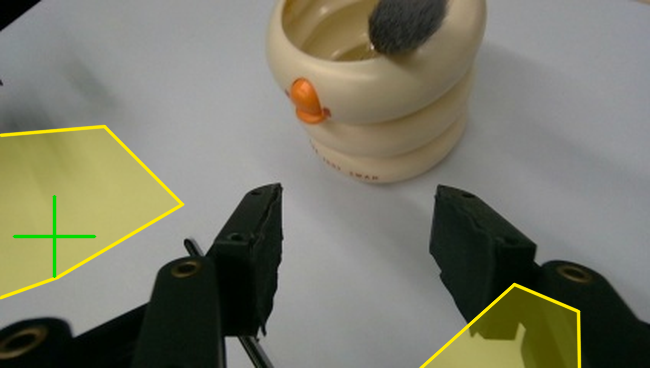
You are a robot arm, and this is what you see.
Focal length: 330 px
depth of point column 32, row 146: 33.7 cm.
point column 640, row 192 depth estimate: 17.5 cm.
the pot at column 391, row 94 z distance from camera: 13.5 cm.
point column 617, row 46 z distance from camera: 21.1 cm.
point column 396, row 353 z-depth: 17.5 cm.
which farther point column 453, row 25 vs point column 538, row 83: Point column 538, row 83.
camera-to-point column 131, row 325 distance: 6.3 cm.
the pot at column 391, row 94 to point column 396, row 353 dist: 13.2 cm.
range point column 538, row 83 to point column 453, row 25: 12.2 cm.
